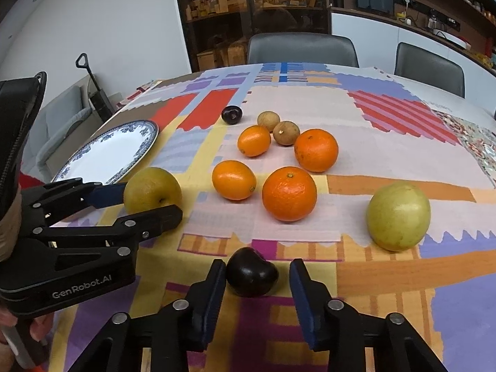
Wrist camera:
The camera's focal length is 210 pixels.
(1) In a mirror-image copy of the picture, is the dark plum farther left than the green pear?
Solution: no
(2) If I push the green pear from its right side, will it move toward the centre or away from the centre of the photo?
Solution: toward the centre
